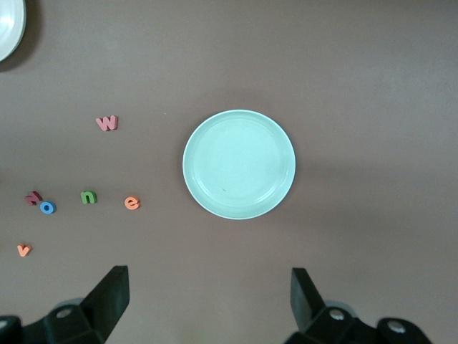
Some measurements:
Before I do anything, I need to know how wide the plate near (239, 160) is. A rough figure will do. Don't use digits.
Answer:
twenty centimetres
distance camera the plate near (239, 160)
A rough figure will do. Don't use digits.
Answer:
fifty centimetres
